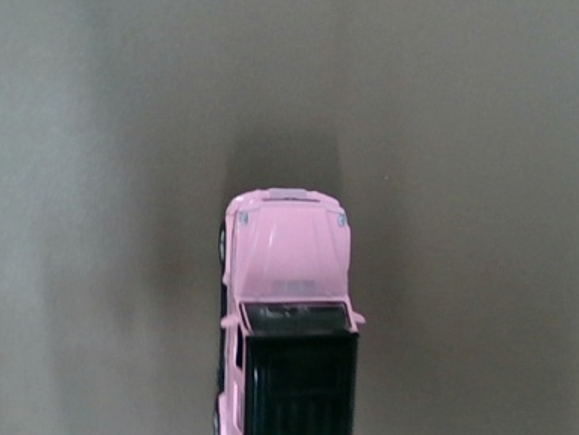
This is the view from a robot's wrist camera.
The estimated depth of the pink jeep toy at (x=284, y=363) from the camera is 0.204 metres.
The depth of the point at (x=315, y=6) is 0.250 metres.
Between the point at (x=474, y=419) and the point at (x=57, y=38), the one lying at greater depth is the point at (x=474, y=419).
